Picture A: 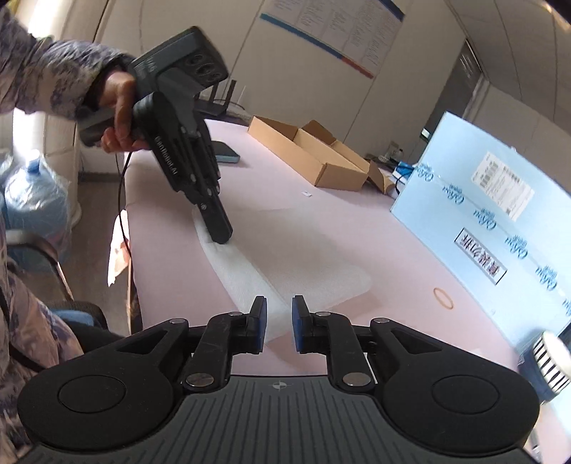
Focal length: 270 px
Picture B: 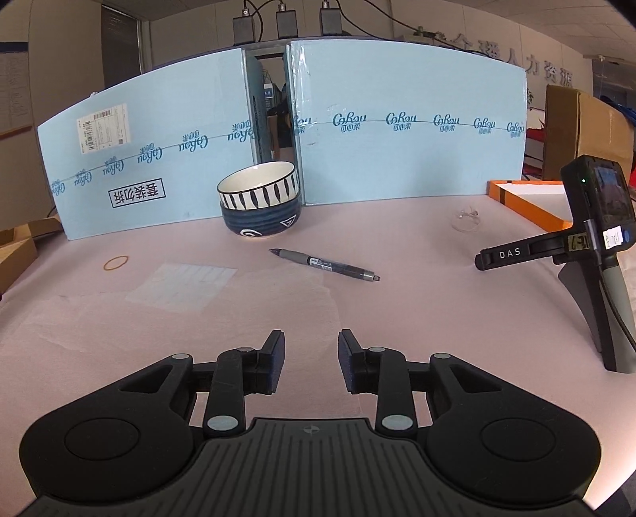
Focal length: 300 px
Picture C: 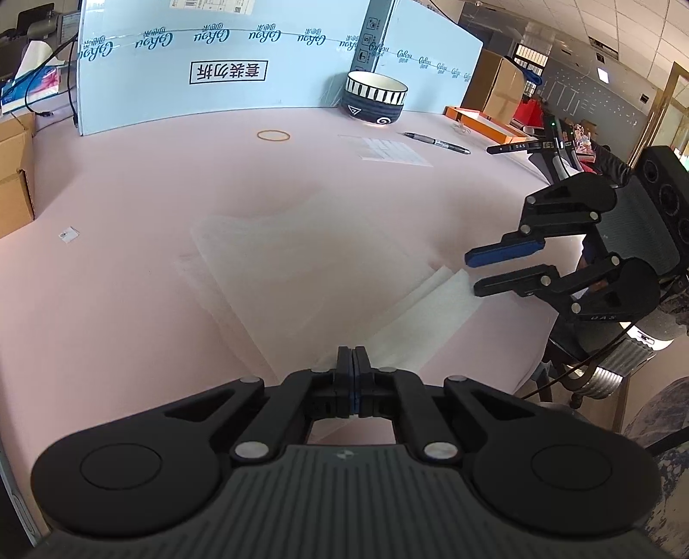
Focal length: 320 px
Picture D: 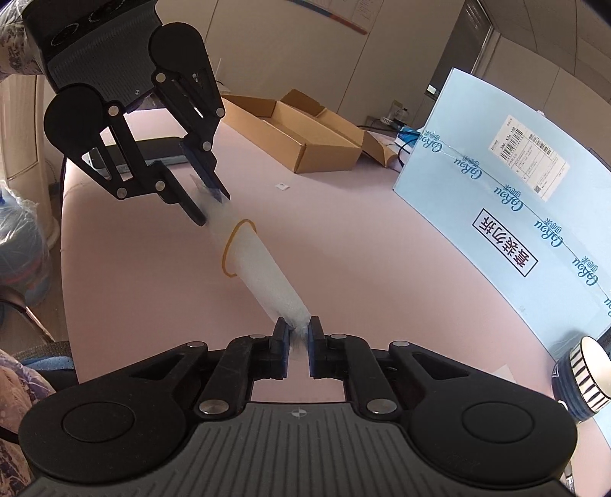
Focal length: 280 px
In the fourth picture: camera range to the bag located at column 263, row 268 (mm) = 167
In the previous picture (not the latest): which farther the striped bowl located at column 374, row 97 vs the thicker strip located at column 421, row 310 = striped bowl
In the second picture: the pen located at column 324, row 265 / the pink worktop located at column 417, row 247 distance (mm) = 124
